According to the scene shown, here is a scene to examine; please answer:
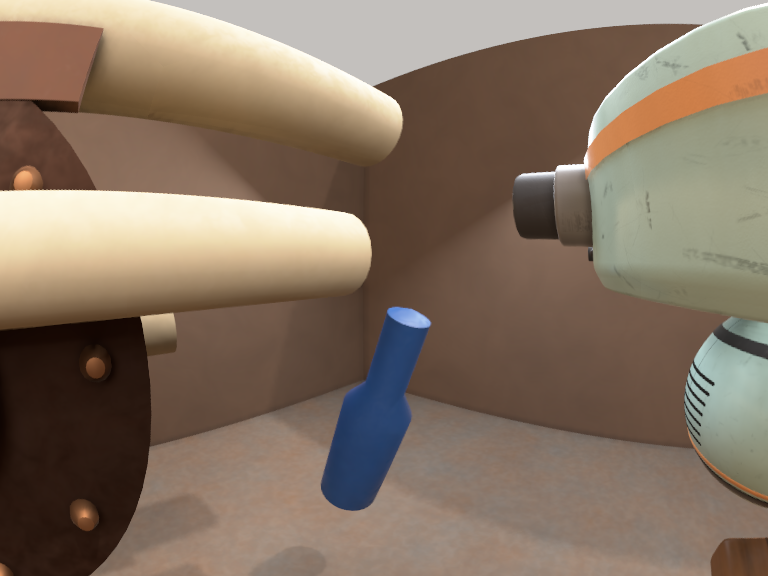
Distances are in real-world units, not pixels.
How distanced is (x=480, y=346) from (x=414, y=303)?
63.6cm

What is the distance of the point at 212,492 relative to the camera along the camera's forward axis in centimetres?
123.3

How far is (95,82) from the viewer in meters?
0.360

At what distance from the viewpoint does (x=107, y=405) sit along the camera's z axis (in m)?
0.392

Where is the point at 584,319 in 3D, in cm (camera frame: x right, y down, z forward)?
(124.2, 19.5, 176.1)

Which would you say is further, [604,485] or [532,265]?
[532,265]

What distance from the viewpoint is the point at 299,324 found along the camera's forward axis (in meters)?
2.405

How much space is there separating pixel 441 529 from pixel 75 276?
4.804ft

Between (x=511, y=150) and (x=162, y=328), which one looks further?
(x=511, y=150)

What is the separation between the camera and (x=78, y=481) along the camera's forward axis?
321 millimetres

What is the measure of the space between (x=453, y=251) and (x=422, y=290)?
0.401 m

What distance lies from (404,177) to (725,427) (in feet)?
8.578

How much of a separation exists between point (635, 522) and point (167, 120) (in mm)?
2186

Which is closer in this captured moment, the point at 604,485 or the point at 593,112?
the point at 604,485

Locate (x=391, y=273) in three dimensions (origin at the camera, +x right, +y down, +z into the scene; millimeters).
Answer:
(62, -120, 2713)

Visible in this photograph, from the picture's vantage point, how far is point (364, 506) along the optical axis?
32.61 inches

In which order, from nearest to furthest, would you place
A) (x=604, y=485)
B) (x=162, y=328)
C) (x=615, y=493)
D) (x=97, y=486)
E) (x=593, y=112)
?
(x=97, y=486), (x=162, y=328), (x=615, y=493), (x=604, y=485), (x=593, y=112)

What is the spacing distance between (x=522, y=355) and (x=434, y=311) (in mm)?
749

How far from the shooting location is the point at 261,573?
81.1 cm

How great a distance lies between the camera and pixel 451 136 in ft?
7.425

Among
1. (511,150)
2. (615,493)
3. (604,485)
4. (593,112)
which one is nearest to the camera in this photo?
(615,493)

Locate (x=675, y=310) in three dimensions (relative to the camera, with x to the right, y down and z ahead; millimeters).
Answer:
(1703, 131, 1375)

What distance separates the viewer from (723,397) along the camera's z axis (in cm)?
18.8
